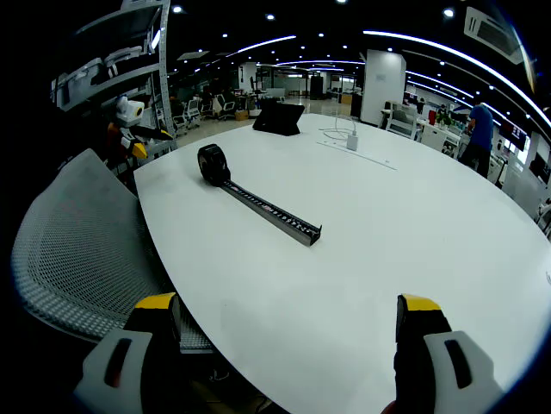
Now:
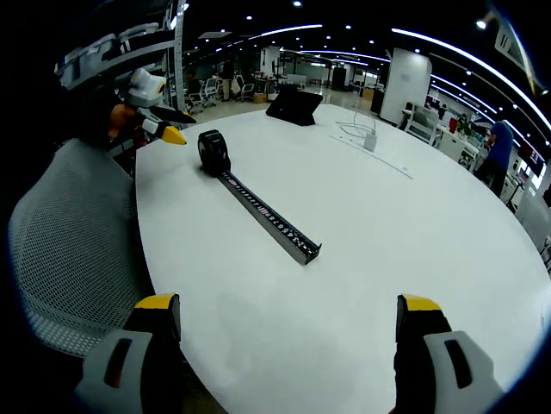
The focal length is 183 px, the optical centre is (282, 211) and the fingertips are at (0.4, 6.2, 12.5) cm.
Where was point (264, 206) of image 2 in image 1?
[267, 204]
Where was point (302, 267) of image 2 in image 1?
[308, 248]
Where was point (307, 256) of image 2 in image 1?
[311, 238]
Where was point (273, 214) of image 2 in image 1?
[275, 209]
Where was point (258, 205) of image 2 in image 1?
[261, 204]
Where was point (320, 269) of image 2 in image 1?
[324, 248]
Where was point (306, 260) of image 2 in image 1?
[310, 242]
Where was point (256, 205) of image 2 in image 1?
[259, 204]
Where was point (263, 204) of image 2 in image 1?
[266, 203]
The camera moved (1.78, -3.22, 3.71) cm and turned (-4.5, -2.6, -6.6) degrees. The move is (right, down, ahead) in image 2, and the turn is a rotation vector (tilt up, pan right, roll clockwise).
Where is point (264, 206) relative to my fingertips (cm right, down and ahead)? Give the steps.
Same point in image 1: (267, 204)
Lens distortion: small
Without the rotation = (267, 204) rotated by (4.5, 2.6, 6.6) degrees = (277, 188)
Shift in y = 188 − 206 = -18 px
Pixels from centre = 188 − 211 = -23 px
Depth = (focal length × move down − pixels from centre × move ahead) ÷ shift = (183 × (-3.22) − (-23) × 3.71) ÷ (-18) = (-589.26 − (-85.33)) ÷ (-18) = -503.93 ÷ (-18) = 28.0 cm
Right of the camera = (x − centre x) × depth ÷ focal length = (264 − 282) × 28.0 ÷ 183 = -2.8 cm
Down from the camera = (y − centre y) × depth ÷ focal length = (206 − 211) × 28.0 ÷ 183 = -0.8 cm
From the fingertips = (right, down, depth) − fingertips = (-2.8, -0.8, 28.0) − (0.4, 6.2, 12.5) = (-3.2, -7.0, 15.5) cm
Would closing now pinch that exact spot? no
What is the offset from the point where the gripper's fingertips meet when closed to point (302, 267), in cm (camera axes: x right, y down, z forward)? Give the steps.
Same point in image 1: (308, 248)
Lens distortion: small
Without the rotation = (308, 248) rotated by (4.5, 2.6, 6.6) degrees = (313, 237)
Shift in y = 237 − 267 = -30 px
Pixels from centre = 237 − 211 = 26 px
Depth = (focal length × move down − pixels from centre × move ahead) ÷ shift = (183 × (-3.22) − 26 × 3.71) ÷ (-30) = (-589.26 − 96.46) ÷ (-30) = -685.72 ÷ (-30) = 22.9 cm
Right of the camera ≈ 2.6 cm
Down from the camera ≈ 7.3 cm
From the fingertips = (right, down, depth) − fingertips = (2.6, 7.3, 22.9) − (0.4, 6.2, 12.5) = (2.2, 1.1, 10.4) cm
Would closing now pinch that exact spot? no
